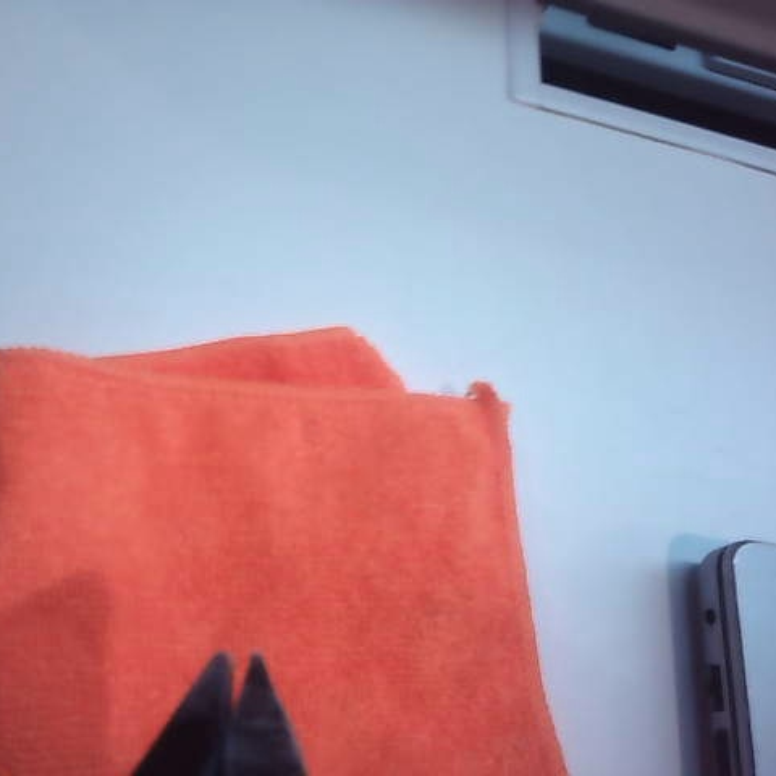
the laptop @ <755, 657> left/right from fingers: right: 13.8 cm
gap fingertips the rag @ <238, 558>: 10.6 cm
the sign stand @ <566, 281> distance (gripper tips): not in this picture
